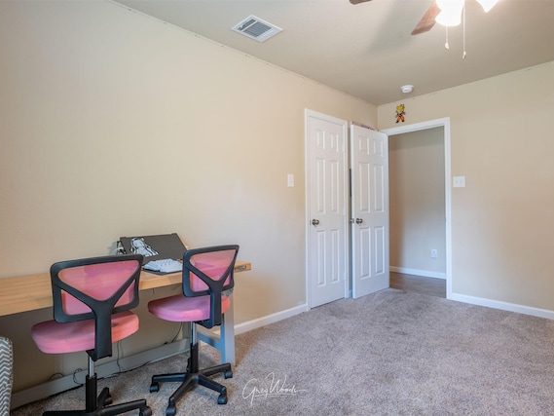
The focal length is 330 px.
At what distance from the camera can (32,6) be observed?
6.03 ft

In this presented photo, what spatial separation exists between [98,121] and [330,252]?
257 cm

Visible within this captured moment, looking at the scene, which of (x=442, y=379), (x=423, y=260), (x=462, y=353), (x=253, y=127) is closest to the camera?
(x=442, y=379)

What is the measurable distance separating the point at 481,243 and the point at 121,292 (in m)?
3.57

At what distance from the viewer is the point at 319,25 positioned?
2397 mm

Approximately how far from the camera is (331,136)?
3665 millimetres

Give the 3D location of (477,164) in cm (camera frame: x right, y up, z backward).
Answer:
(217, 48, -357)

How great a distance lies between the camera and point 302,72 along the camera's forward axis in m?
3.27

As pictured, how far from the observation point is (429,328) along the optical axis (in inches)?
114

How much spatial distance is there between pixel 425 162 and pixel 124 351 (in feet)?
15.3

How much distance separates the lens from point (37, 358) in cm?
185

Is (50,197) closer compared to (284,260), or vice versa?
(50,197)

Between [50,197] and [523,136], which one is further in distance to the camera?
[523,136]

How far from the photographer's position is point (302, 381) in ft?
6.63

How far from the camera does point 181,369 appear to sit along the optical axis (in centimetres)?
221

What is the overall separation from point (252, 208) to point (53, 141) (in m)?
1.54

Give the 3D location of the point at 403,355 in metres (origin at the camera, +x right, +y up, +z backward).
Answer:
(0.92, -1.06, -2.38)

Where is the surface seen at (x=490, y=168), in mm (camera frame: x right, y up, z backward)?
(2256, 423, -3486)

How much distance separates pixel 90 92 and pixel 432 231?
4716 mm

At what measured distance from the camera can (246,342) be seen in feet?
8.56

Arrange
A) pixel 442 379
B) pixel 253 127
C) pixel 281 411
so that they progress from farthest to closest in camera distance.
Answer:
pixel 253 127, pixel 442 379, pixel 281 411

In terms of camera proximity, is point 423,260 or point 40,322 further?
point 423,260

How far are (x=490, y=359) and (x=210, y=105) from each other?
279 centimetres
